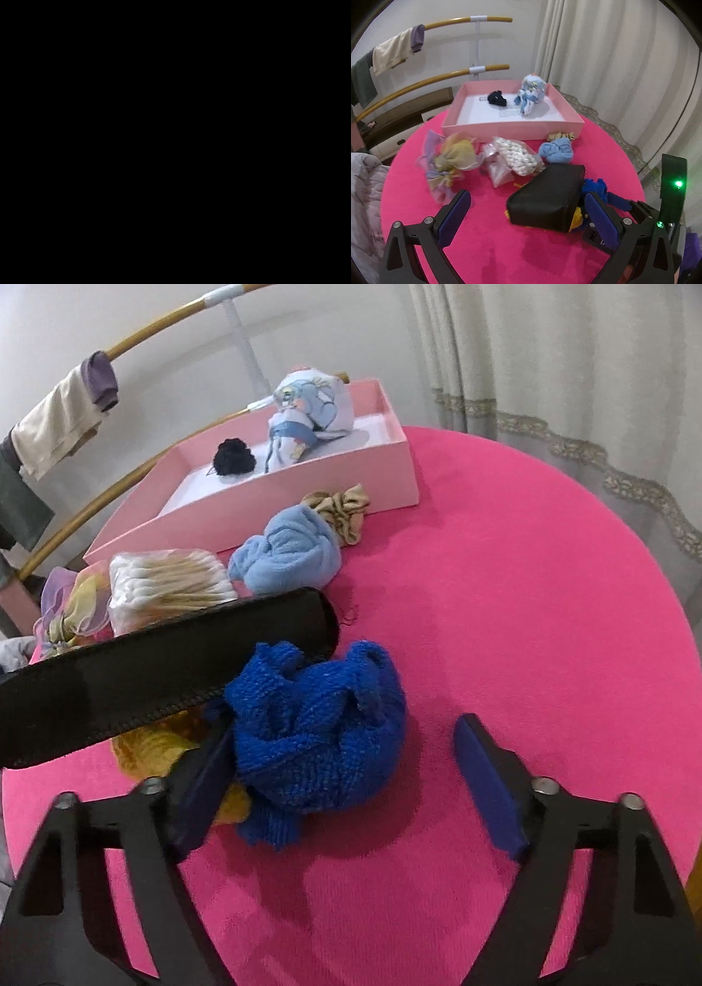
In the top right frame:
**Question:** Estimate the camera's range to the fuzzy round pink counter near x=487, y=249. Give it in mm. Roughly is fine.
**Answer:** 144 mm

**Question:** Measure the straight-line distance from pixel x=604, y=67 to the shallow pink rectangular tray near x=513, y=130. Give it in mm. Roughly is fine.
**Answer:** 994 mm

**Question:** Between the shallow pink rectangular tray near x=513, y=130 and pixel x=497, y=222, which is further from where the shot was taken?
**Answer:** the shallow pink rectangular tray near x=513, y=130

